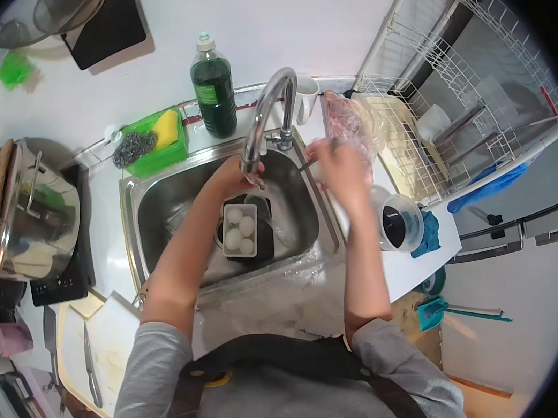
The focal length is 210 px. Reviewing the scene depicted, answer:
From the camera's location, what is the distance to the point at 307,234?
615 millimetres

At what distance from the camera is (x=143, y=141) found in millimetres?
356

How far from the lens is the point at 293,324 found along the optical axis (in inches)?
15.43

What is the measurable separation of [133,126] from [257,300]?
49.0cm

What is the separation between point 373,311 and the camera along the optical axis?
27.8 cm

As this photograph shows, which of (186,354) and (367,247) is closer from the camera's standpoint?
(186,354)

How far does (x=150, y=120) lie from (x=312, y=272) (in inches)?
19.68

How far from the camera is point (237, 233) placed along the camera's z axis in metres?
0.550

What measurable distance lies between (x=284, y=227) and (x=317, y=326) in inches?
11.89

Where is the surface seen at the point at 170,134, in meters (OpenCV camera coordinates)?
(-0.218, -0.158, 0.381)

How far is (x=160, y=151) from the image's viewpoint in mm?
386

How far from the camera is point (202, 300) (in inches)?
15.04

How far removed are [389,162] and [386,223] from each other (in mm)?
163

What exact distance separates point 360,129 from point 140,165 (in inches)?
20.36

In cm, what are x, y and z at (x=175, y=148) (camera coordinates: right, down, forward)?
(-21.2, -13.0, 39.4)

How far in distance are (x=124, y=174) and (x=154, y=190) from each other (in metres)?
0.098

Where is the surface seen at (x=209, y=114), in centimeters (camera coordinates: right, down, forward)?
(-14.4, -20.7, 41.3)

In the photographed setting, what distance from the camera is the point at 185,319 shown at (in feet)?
0.796

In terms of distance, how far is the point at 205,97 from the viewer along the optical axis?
0.342m
